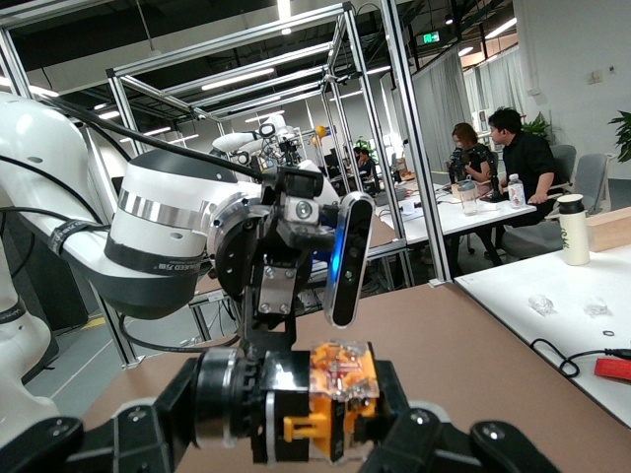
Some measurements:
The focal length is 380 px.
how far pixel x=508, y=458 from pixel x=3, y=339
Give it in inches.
Straight line: 28.1 in.

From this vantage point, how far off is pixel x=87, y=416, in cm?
It's about 105.2 cm away.

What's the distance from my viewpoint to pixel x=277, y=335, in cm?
Close to 31.0 cm.

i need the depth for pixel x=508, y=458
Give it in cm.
9.3 cm, roughly.

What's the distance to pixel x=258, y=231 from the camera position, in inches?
11.4 in from the camera.

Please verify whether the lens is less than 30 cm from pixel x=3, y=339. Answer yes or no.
No

